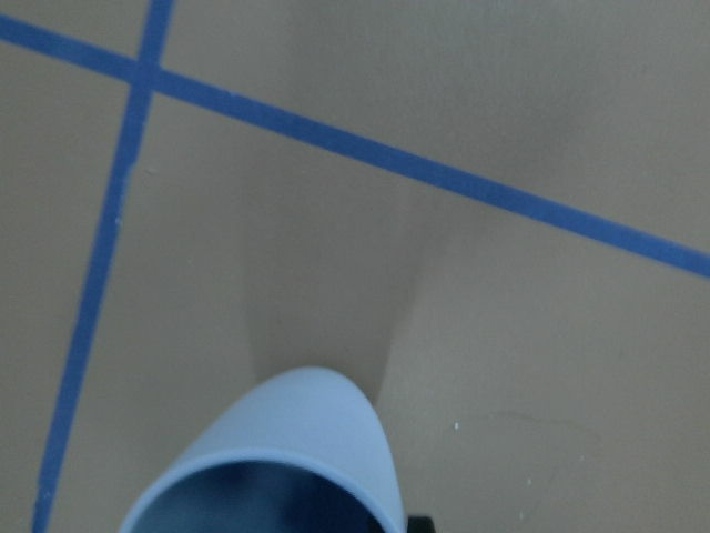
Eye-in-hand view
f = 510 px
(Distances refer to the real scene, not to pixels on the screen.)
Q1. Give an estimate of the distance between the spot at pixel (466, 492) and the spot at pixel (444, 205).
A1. 15.5cm

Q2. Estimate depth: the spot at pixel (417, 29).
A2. 23.9cm

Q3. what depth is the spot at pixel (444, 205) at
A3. 25.1cm

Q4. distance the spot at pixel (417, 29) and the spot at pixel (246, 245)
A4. 13.2cm

